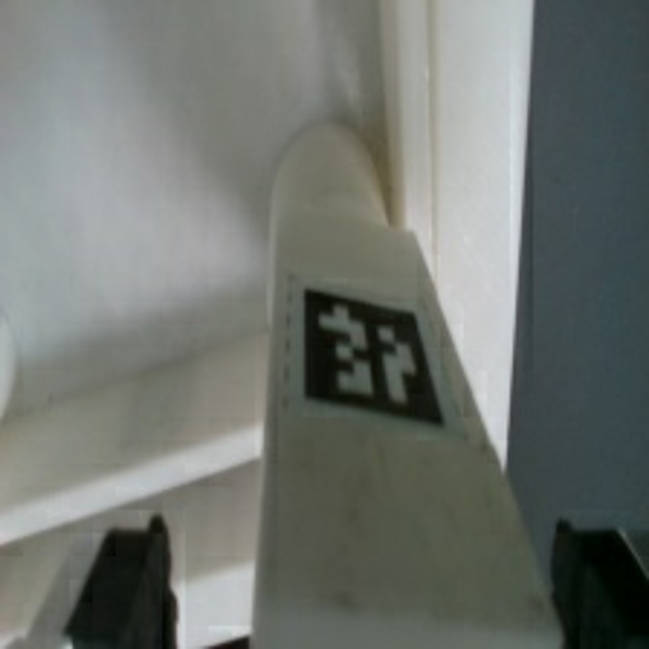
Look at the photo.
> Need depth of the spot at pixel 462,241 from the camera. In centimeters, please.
Around 12 centimeters.
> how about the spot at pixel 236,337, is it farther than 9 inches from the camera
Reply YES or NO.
NO.
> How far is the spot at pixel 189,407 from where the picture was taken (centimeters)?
Around 14 centimeters.
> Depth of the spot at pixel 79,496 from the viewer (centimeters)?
Around 14 centimeters.
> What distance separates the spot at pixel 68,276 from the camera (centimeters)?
Around 14 centimeters.
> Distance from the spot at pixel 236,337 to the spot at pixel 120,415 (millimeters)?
Around 39 millimeters.
